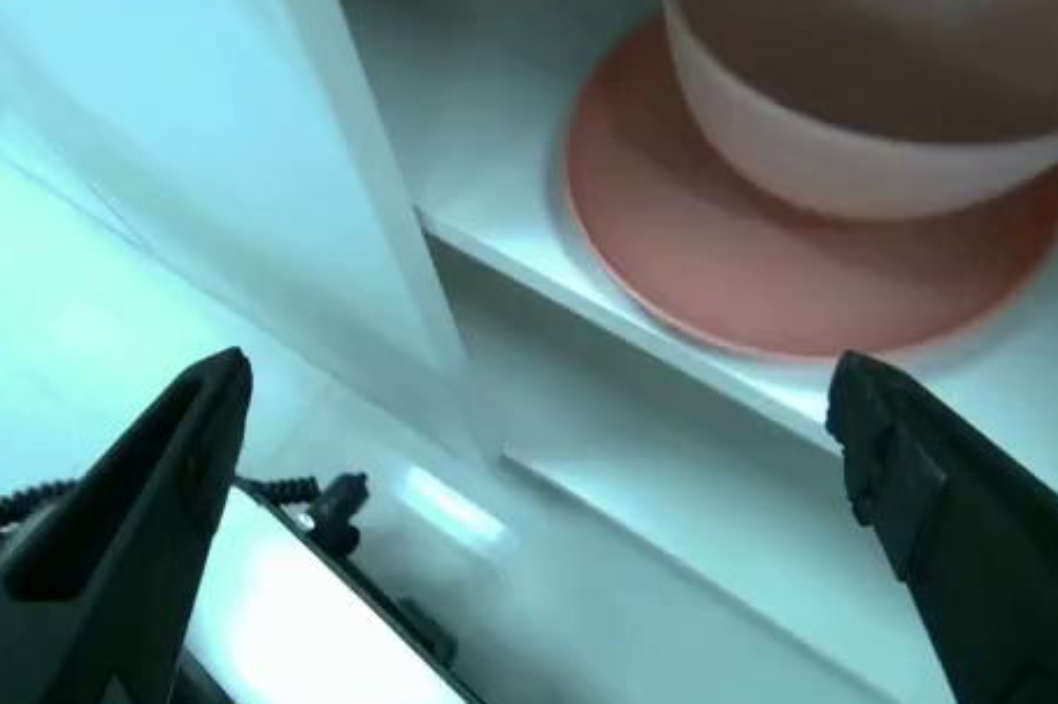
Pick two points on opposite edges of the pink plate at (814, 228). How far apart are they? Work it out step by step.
Actual span ≈ 15.1 cm
Edge pixels: (568, 143), (1010, 297)
Span in the image = √((1010 - 568)² + (297 - 143)²) = 468 px
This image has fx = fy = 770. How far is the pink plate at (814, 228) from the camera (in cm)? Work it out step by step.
Distance from the camera = focal length · actual span / span in the image = 770 · 15.1 / 468 = 24.8 cm
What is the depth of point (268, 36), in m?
0.21
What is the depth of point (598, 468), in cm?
53.9
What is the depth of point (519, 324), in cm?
58.3
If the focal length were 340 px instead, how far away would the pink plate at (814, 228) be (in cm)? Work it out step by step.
Distance from the camera = focal length · actual span / span in the image = 340 · 15.1 / 468 = 11.0 cm
